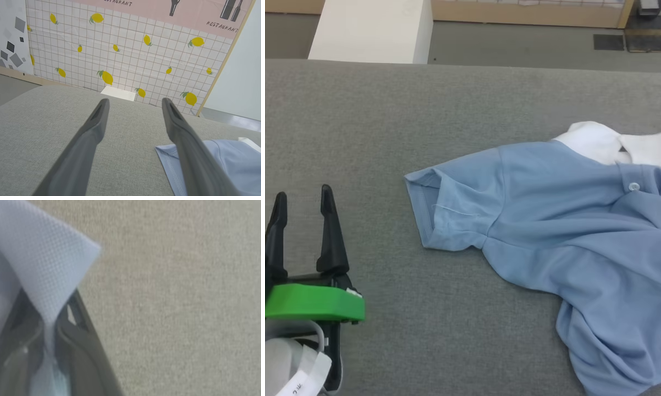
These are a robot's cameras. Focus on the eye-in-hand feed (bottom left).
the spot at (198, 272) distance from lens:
23.6 cm.
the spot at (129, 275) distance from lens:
19.9 cm.
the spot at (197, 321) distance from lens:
22.9 cm.
